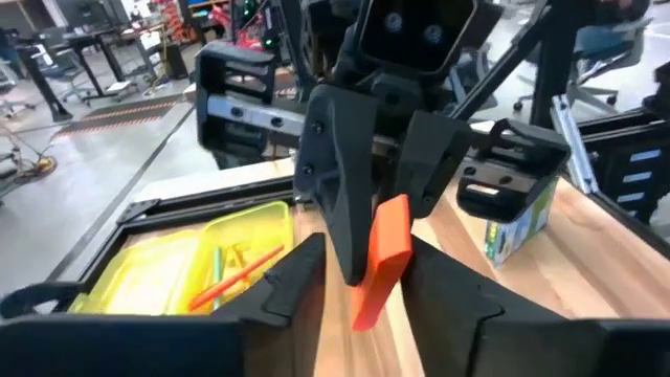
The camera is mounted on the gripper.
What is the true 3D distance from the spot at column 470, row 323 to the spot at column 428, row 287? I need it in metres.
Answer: approx. 0.02m
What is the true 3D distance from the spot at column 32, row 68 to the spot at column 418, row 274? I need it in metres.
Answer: approx. 6.39m
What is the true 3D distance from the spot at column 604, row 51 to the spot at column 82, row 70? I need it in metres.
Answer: approx. 6.35m
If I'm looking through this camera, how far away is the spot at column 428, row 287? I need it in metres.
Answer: approx. 0.08m
